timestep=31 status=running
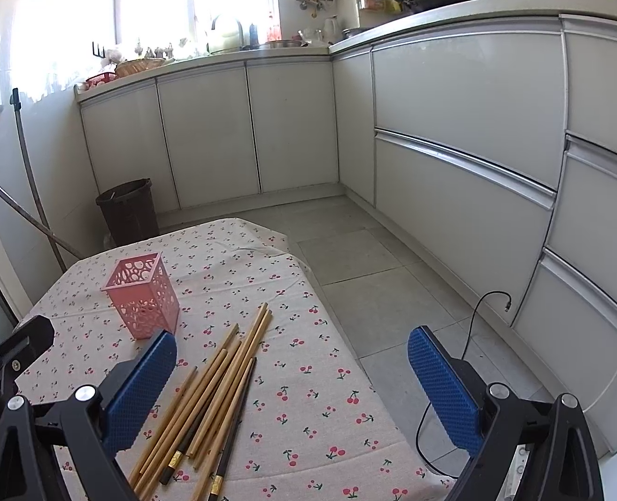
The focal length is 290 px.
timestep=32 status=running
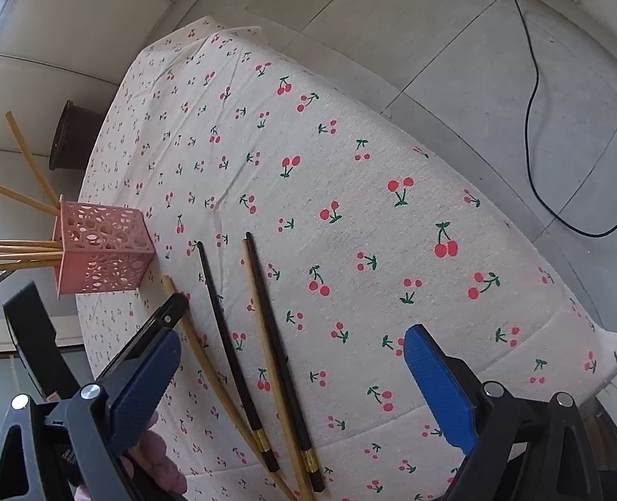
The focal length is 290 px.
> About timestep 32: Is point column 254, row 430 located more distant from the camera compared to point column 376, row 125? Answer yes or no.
Yes
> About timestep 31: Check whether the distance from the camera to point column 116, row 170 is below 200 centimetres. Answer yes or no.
Yes
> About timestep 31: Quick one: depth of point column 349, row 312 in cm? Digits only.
77.2
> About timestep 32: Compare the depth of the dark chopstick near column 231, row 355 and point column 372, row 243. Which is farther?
dark chopstick near column 231, row 355
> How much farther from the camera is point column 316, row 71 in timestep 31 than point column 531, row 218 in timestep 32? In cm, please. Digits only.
85.5
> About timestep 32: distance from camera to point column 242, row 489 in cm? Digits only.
20.5
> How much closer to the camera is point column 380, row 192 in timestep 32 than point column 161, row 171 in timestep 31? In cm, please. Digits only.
103.0
